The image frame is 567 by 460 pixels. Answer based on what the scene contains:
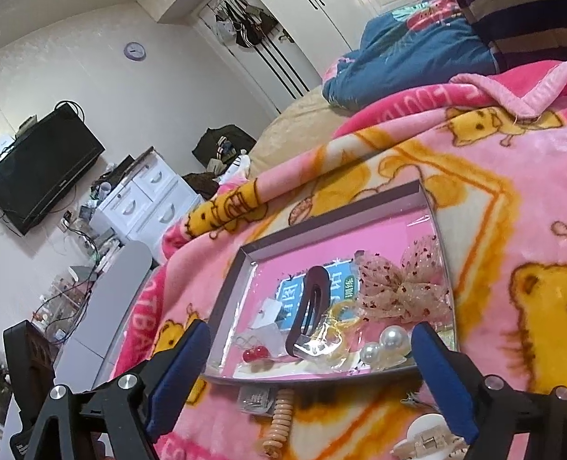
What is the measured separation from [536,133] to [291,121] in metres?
1.048

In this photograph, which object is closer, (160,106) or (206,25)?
(160,106)

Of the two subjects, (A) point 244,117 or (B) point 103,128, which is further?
(A) point 244,117

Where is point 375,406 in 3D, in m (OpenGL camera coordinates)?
(0.074, -0.148, -0.190)

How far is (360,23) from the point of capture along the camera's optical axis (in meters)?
1.884

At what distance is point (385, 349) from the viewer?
0.642 feet

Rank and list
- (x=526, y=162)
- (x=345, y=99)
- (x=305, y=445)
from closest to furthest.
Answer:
(x=305, y=445) → (x=526, y=162) → (x=345, y=99)

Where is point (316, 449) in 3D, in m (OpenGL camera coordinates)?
(0.024, -0.193, -0.188)

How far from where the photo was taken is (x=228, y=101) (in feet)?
9.238

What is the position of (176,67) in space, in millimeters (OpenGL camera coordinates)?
(-1104, 1633, -2297)

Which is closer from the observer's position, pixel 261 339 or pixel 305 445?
pixel 305 445

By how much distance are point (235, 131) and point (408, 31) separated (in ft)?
6.467

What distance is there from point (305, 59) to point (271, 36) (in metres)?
0.494

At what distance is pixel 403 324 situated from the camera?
215 mm

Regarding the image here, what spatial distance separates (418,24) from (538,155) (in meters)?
0.433

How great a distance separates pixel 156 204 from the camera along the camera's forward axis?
1495 mm

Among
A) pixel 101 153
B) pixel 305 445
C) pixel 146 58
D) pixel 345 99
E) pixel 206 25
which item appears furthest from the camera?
pixel 206 25

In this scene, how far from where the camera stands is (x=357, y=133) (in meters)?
0.474

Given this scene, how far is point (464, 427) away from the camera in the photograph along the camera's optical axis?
0.053 m

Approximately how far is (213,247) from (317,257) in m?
0.288

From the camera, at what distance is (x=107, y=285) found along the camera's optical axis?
1.088 meters

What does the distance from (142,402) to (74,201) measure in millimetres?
1775

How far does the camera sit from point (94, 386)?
851mm
